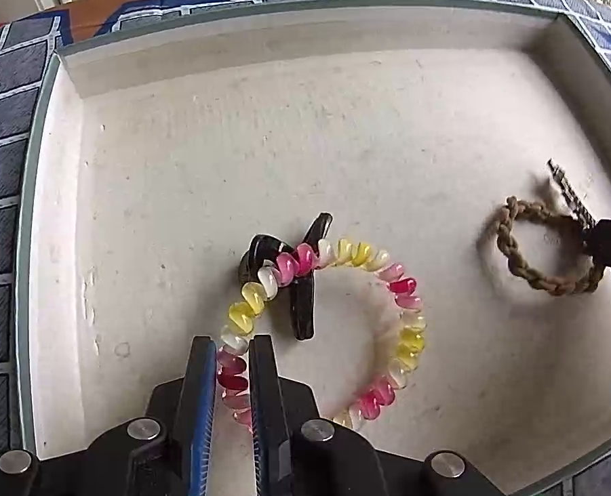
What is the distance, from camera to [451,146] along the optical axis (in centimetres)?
18.2

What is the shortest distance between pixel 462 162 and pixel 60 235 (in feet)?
0.571

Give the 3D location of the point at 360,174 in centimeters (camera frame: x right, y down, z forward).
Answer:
(2.3, -3.0, 17.2)

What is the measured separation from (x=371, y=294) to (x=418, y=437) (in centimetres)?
5.5

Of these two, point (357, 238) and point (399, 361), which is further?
point (357, 238)

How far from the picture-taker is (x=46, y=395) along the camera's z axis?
0.109 meters

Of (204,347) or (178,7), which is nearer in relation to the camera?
(204,347)

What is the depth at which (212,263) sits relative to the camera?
0.503 ft

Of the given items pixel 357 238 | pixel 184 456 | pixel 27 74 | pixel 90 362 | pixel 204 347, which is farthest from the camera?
pixel 27 74

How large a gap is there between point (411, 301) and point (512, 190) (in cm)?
8.4

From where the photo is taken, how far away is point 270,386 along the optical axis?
9.1 cm

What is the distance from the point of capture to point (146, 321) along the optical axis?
5.62 inches

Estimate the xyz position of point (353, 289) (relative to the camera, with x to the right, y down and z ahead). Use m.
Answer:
(0.018, 0.015, 0.152)

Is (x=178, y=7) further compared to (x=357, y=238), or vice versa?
(x=178, y=7)

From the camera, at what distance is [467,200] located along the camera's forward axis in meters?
0.171

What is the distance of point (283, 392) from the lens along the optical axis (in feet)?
0.304

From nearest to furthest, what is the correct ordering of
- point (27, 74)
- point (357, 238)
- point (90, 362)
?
point (90, 362) → point (357, 238) → point (27, 74)

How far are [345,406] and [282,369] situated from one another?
2.5 cm

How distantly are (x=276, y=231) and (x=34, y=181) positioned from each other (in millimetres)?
95

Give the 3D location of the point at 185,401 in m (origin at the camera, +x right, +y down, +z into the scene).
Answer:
(-0.025, 0.033, 0.084)

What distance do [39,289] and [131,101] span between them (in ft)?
0.349

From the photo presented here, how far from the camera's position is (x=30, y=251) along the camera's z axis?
0.120 meters

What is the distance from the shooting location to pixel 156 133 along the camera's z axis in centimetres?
17.5
